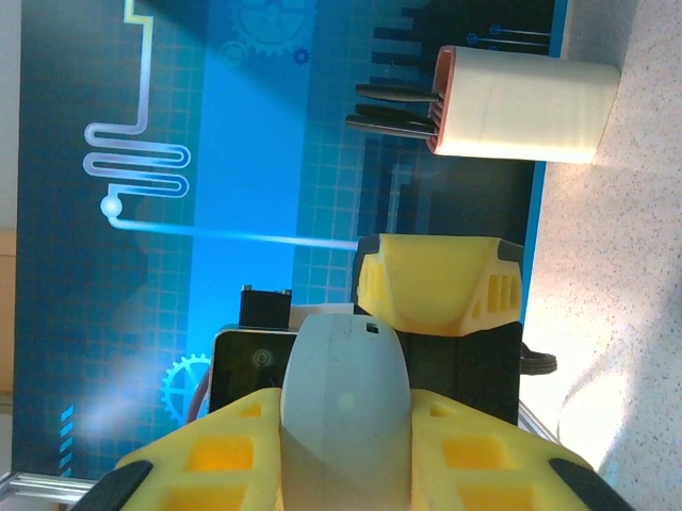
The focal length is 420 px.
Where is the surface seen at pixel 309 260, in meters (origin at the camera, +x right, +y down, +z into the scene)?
(-0.060, 0.001, 0.766)

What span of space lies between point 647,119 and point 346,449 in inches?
20.47

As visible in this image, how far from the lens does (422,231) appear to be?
757 mm

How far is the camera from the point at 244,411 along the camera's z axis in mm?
80

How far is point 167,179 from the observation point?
0.76 meters

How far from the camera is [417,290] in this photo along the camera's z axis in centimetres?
10.8

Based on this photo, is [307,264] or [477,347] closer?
[477,347]

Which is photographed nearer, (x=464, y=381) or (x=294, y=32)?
(x=464, y=381)

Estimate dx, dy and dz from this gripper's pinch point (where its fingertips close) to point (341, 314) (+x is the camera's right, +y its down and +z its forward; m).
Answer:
(-0.002, -0.022, 0.003)

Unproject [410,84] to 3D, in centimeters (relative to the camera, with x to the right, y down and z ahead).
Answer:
(12.1, -31.2, 73.9)

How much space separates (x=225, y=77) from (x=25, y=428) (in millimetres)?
794

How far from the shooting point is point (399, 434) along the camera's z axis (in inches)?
2.84

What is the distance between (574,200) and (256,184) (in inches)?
20.28

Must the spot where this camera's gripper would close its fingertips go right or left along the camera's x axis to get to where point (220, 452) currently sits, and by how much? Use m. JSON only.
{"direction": "left", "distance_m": 0.021}

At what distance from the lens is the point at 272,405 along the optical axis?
83 millimetres

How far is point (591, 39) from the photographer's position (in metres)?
0.56

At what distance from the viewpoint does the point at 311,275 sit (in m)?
0.77

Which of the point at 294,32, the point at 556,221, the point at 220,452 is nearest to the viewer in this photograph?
the point at 220,452

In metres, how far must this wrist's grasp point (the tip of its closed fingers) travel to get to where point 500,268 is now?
0.06

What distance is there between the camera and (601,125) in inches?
20.11

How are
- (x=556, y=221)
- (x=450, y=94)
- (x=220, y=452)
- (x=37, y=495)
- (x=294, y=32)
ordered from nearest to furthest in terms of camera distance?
(x=220, y=452), (x=450, y=94), (x=556, y=221), (x=294, y=32), (x=37, y=495)

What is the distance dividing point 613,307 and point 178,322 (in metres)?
0.70

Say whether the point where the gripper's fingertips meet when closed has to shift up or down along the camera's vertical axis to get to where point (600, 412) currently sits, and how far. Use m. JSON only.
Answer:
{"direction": "down", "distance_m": 0.138}

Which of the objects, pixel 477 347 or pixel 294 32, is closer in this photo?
pixel 477 347

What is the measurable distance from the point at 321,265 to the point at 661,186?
51.1 cm

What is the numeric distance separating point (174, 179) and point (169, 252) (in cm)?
13.6

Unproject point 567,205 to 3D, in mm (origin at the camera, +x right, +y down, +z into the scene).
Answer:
(318, -76, 587)
